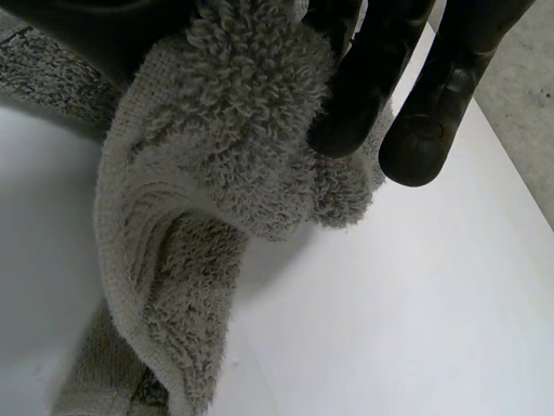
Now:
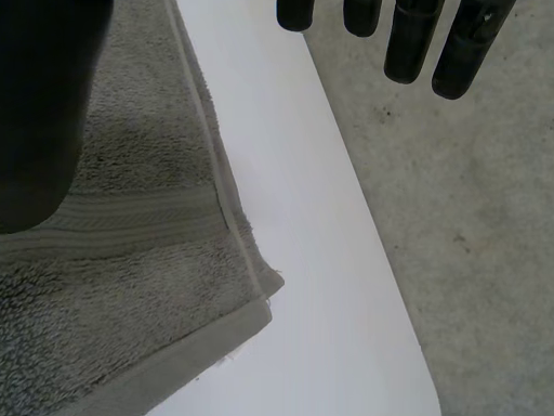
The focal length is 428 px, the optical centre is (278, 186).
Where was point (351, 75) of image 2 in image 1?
[495, 61]
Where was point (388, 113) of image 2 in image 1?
[548, 95]
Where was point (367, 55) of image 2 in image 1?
[513, 36]
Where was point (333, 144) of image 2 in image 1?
[488, 138]
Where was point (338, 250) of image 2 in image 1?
[525, 253]
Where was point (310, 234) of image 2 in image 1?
[498, 238]
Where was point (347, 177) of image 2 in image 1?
[509, 171]
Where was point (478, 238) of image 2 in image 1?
out of view
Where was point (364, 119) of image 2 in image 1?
[518, 106]
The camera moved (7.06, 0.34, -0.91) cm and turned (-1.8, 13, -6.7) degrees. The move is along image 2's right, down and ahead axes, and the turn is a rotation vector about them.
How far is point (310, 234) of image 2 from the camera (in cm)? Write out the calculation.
Same point in image 1: (498, 238)
Lens distortion: small
With the camera's turn undone = (498, 238) rotated by (1.8, -13, 6.7) degrees = (380, 238)
Parallax in x = 380 - 310 = 70 px
Pixels from centre = 380 - 278 = 102 px
Depth = (focal length * move right - pixels from centre * move ahead) / parallax = (428 * 7.06 - 102 * (-0.91)) / 70 = (3021.68 - (-92.82)) / 70 = 3114.5 / 70 = 44.5 cm
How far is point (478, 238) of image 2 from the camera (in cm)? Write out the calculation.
Same point in image 1: out of view, so can't triangulate
Depth by eye ≈ 57.8 cm
